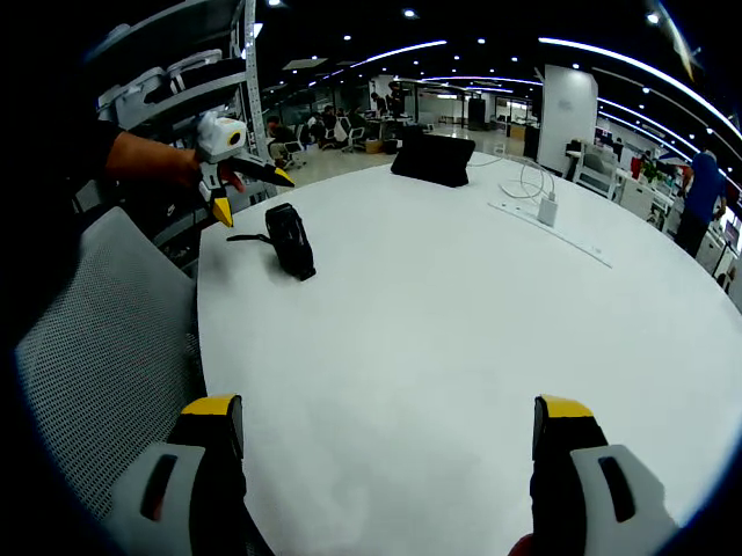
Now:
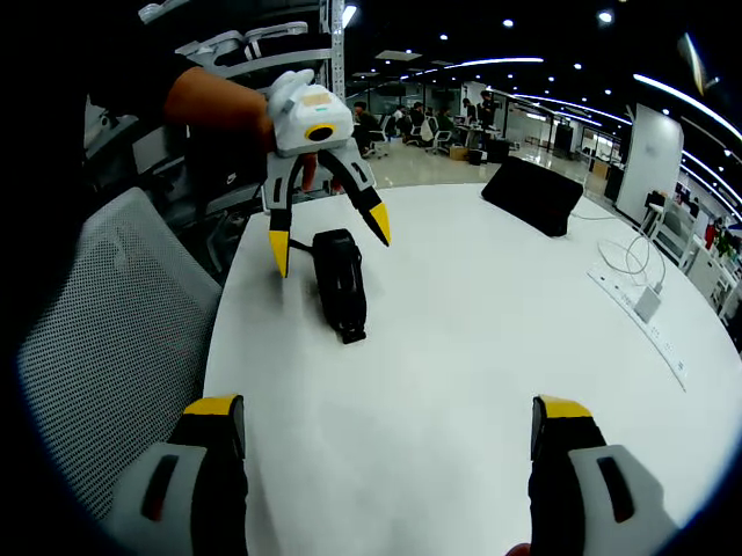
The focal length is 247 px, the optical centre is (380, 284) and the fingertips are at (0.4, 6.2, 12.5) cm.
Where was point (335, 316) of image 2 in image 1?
[292, 268]
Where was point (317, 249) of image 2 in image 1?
[267, 221]
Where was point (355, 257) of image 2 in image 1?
[297, 216]
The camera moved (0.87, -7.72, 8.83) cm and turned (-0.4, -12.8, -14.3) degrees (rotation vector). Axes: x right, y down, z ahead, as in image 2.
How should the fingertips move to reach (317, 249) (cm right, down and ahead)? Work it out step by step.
Same point in image 1: (267, 221)
Lens distortion: too large to triangulate
Depth ≈ 23.1 cm
Right of the camera ≈ -6.1 cm
Down from the camera ≈ -3.4 cm
From the fingertips = (right, down, depth) - fingertips = (-6.1, -3.4, 23.1) - (0.4, 6.2, 12.5) = (-6.5, -9.6, 10.6) cm
Between the fingers? no
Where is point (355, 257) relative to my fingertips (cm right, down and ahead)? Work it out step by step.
Same point in image 1: (297, 216)
Lens distortion: too large to triangulate
Depth ≈ 23.2 cm
Right of the camera = (x - centre x) * depth / focal length = (355 - 380) * 23.2 / 247 = -2.3 cm
Down from the camera = (y - centre y) * depth / focal length = (257 - 284) * 23.2 / 247 = -2.5 cm
From the fingertips = (right, down, depth) - fingertips = (-2.3, -2.5, 23.2) - (0.4, 6.2, 12.5) = (-2.7, -8.7, 10.7) cm
Between the fingers? no
